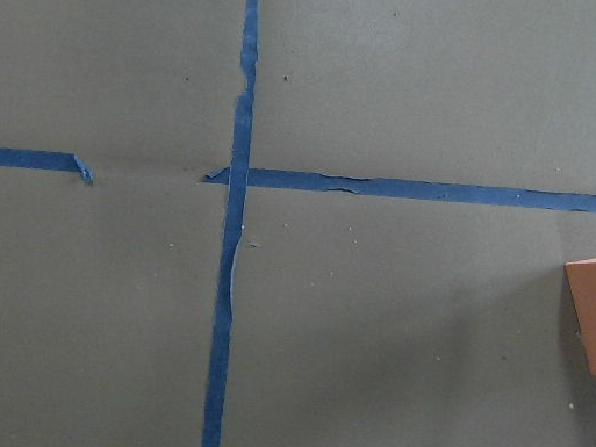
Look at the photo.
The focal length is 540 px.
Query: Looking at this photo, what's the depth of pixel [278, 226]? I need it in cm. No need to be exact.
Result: about 29 centimeters
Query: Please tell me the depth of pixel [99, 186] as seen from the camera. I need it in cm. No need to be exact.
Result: about 29 centimeters
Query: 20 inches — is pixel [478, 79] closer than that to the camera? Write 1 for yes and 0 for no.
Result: 1
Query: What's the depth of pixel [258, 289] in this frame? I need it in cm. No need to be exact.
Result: about 29 centimeters
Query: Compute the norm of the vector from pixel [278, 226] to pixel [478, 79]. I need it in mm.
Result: about 140 millimeters
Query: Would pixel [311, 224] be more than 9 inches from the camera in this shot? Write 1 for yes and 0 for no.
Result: 1
